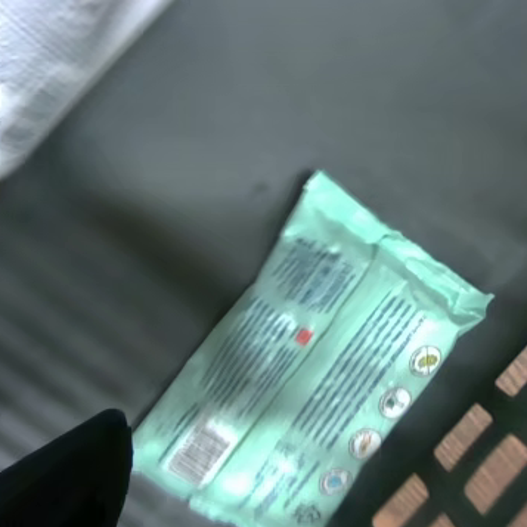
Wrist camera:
**Question:** To make the green packet seen at <300, 381> bump the barcode by a sideways shove, should the shove go rightward or leftward, as the camera sees it?
A) leftward
B) rightward
**Answer:** A) leftward

**Question:** To slide the barcode toward the green packet seen at <300, 381>, which way should I push it, right or left, from the camera's view?
A) right
B) left
**Answer:** A) right

